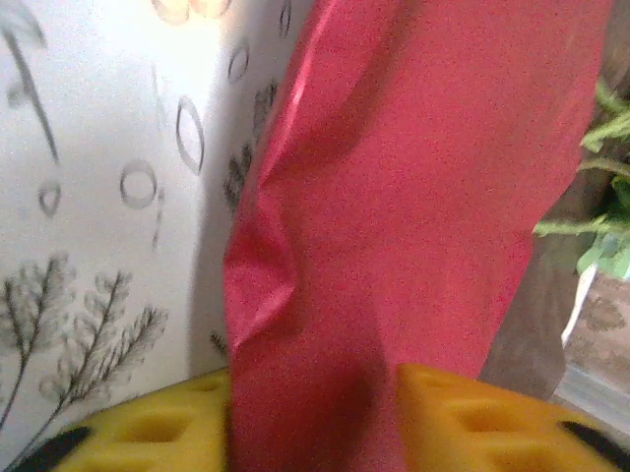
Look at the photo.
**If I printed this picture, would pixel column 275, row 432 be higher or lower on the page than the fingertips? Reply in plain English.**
Pixel column 275, row 432 is lower in the picture.

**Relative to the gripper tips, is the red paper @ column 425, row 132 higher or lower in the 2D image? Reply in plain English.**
The red paper @ column 425, row 132 is higher in the 2D image.

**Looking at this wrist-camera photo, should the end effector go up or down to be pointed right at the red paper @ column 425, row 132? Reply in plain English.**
In the wrist camera image, pointing straight at the red paper @ column 425, row 132 requires the gripper to move up.

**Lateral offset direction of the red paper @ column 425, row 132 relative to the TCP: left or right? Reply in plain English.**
To reach the red paper @ column 425, row 132, the hand has to go right.

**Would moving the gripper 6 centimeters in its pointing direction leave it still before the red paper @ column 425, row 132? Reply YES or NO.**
NO.

